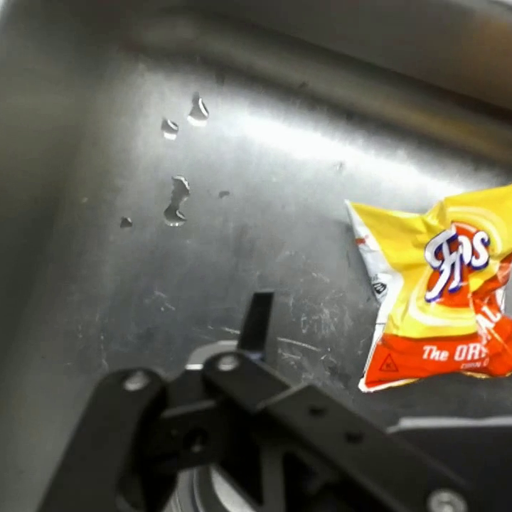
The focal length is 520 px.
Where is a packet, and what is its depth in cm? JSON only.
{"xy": [438, 254], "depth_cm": 31.9}
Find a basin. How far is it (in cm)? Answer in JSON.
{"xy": [52, 274], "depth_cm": 33.5}
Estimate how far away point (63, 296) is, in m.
0.337
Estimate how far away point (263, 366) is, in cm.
11.6
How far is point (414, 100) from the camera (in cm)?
32.2
